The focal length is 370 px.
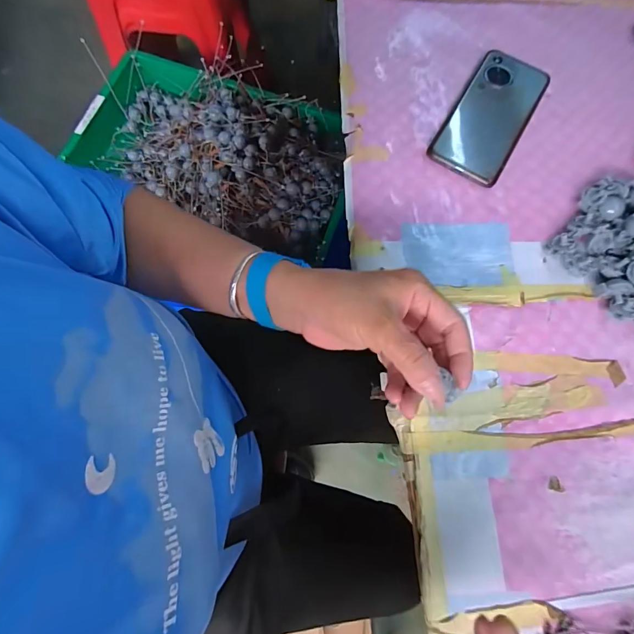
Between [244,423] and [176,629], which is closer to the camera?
[176,629]

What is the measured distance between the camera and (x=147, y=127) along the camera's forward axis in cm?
81.1

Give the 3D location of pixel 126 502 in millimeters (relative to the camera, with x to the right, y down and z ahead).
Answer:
(-112, 109, 222)

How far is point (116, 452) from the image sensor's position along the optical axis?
0.224 metres

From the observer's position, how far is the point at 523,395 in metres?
0.332

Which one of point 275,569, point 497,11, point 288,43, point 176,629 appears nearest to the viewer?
point 176,629

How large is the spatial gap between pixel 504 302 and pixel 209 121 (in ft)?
2.136

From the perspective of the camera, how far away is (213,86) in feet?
2.569

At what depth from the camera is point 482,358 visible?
33.6 centimetres

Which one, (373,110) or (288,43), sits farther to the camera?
(288,43)

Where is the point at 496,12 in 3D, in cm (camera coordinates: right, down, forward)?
(21.7, -36.9, 44.8)

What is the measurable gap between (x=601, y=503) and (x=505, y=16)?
1.762 ft

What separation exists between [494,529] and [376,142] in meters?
0.382

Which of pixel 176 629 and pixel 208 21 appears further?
pixel 208 21

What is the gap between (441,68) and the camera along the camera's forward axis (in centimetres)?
42.4

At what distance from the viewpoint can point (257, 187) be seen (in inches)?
27.06

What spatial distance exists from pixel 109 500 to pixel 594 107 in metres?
0.581

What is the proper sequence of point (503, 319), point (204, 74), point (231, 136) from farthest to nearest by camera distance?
1. point (204, 74)
2. point (231, 136)
3. point (503, 319)

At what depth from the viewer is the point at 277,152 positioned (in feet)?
2.309

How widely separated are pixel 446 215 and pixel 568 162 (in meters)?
0.149

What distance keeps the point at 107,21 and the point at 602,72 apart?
100.7cm

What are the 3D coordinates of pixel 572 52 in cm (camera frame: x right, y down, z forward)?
(29.9, -31.0, 43.3)

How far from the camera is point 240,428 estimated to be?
1.172 feet
